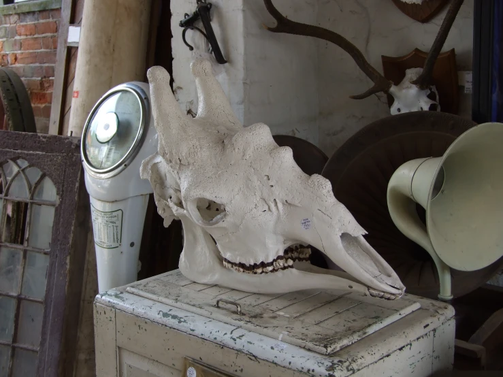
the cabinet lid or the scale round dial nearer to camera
The cabinet lid.

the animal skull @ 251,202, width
0.33 m.

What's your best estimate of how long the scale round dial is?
0.24 m.

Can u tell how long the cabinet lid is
0.59 m.

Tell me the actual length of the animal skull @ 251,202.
0.67 m.

